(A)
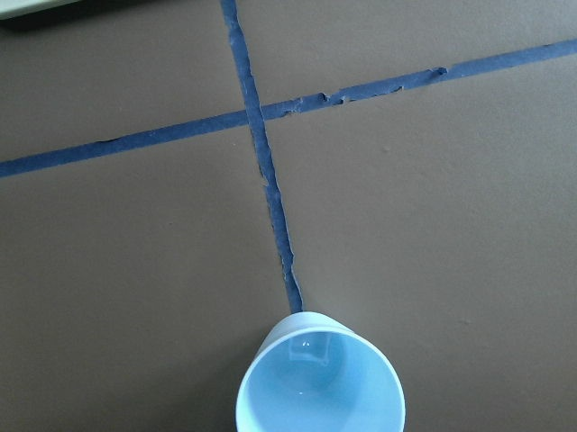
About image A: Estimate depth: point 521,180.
27.9 centimeters
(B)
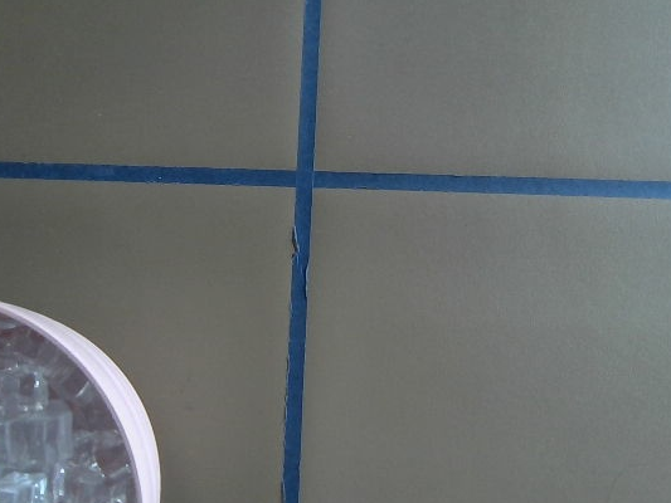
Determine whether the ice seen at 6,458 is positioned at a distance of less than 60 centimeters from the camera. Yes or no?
yes
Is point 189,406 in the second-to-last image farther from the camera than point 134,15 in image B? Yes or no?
no
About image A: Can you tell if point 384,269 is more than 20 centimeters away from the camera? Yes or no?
yes
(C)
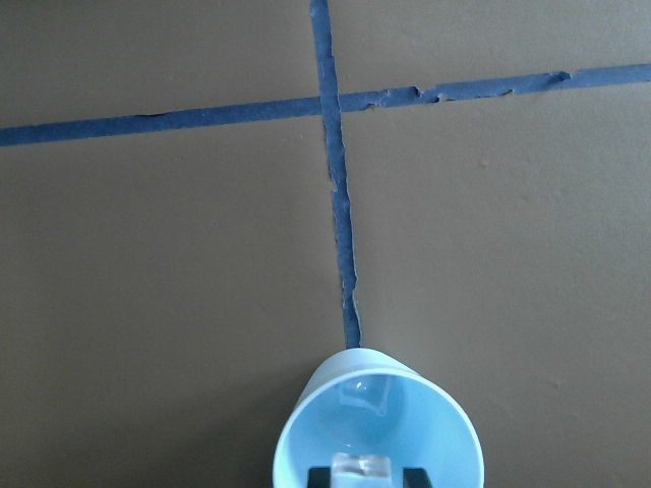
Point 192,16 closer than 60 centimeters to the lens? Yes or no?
yes
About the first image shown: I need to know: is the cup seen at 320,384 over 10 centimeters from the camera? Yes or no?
yes
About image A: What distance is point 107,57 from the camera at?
27.1 centimeters
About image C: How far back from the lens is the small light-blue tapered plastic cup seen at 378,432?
25.0 centimeters
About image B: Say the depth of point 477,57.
34.7 centimeters
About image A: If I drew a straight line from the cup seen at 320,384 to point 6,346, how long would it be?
20.3 centimeters
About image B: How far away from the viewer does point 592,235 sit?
34.1 centimeters
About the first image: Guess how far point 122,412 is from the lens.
26.9 centimeters
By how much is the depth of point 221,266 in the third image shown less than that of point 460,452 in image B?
8.8 centimeters
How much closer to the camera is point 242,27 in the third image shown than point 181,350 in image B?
10.0 centimeters
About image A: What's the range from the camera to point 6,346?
26.7 centimeters
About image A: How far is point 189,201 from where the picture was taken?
27.2 centimeters
